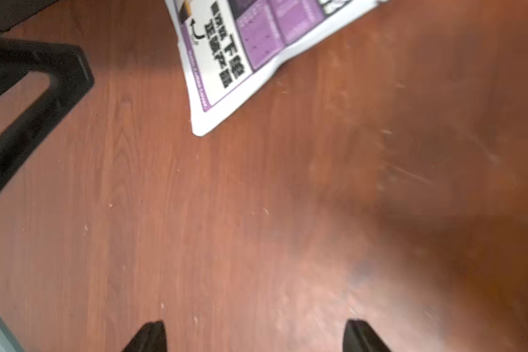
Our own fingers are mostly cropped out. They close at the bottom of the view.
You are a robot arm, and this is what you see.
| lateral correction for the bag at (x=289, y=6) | right |
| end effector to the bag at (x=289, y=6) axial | 9 cm |
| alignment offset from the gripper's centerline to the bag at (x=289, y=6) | right 1 cm, up 8 cm |
